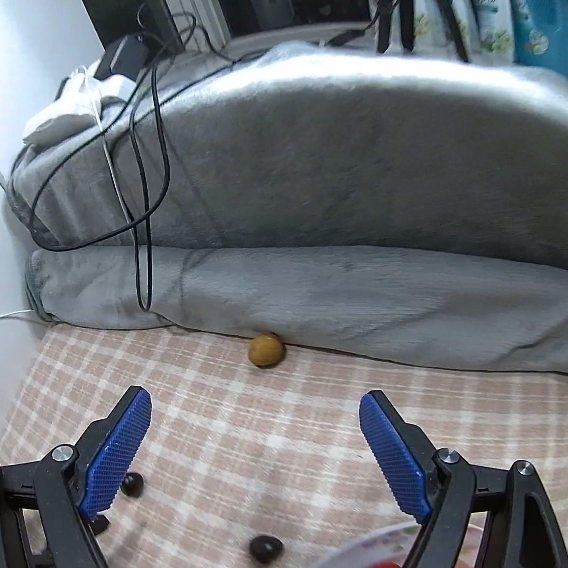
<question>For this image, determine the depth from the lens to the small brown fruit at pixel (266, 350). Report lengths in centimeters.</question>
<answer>24.7 cm</answer>
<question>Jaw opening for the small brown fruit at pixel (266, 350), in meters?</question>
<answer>0.033 m</answer>
